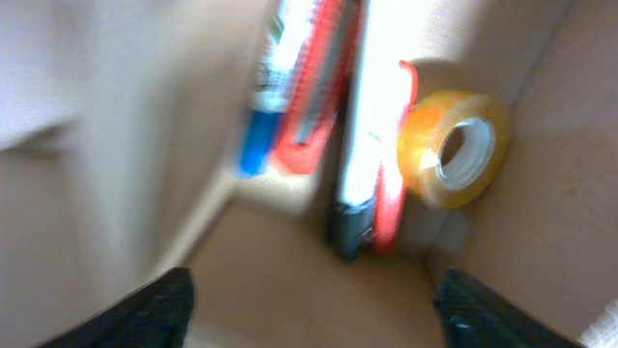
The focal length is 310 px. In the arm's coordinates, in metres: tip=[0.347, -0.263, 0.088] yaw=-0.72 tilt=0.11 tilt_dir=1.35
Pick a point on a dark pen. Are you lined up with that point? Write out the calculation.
Dark pen: at (350, 217)
Where the gripper would land: (318, 179)
Gap right in the image ≈ 0.017 m
Gap up in the image ≈ -0.010 m
Image right, in the arm's axes = (cos(yaw), sin(yaw)) = (cos(-0.72), sin(-0.72)) = (0.752, -0.659)
Image up, in the arm's axes = (-sin(yaw), cos(yaw)) = (0.659, 0.752)
Move = gap right × image right + gap up × image up = 0.017 × (0.752, -0.659) + (-0.010) × (0.659, 0.752) = (0.006, -0.019) m
Goal = tip + move = (0.347, -0.263) + (0.006, -0.019) = (0.353, -0.282) m
Distance to move = √(0.006² + (-0.019)²) = 0.01992 m
Lined up (within 0.02 m)? 0.01992 < 0.02, so yes
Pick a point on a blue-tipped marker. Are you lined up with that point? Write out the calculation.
Blue-tipped marker: at (258, 145)
Where the gripper would land: (318, 179)
Gap right in the image ≈ -0.030 m
Gap up in the image ≈ 0.023 m
Image right, in the arm's axes = (cos(yaw), sin(yaw)) = (cos(-0.72), sin(-0.72)) = (0.752, -0.659)
Image up, in the arm's axes = (-sin(yaw), cos(yaw)) = (0.659, 0.752)
Move = gap right × image right + gap up × image up = -0.030 × (0.752, -0.659) + 0.023 × (0.659, 0.752) = (-0.007, 0.037) m
Goal = tip + move = (0.347, -0.263) + (-0.007, 0.037) = (0.340, -0.226) m
Distance to move = √((-0.007)² + 0.037²) = 0.038 m
Lined up (within 0.02 m)? 0.038 ≥ 0.02, so no
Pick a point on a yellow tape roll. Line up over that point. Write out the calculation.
Yellow tape roll: at (454, 145)
Where the gripper would land: (318, 179)
Gap right in the image ≈ 0.072 m
Gap up in the image ≈ 0.022 m
Image right, in the arm's axes = (cos(yaw), sin(yaw)) = (cos(-0.72), sin(-0.72)) = (0.752, -0.659)
Image up, in the arm's axes = (-sin(yaw), cos(yaw)) = (0.659, 0.752)
Move = gap right × image right + gap up × image up = 0.072 × (0.752, -0.659) + 0.022 × (0.659, 0.752) = (0.069, -0.031) m
Goal = tip + move = (0.347, -0.263) + (0.069, -0.031) = (0.416, -0.294) m
Distance to move = √(0.069² + (-0.031)²) = 0.076 m
Lined up to begin with (within 0.02 m)? 0.076 ≥ 0.02, so no
